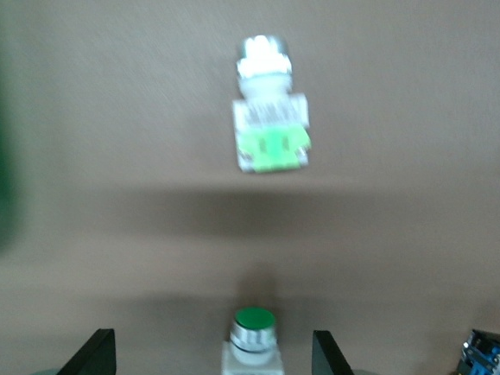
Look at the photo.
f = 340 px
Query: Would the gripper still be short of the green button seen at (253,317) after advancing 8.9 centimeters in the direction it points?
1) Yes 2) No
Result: 2
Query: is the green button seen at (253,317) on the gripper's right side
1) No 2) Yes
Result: 2
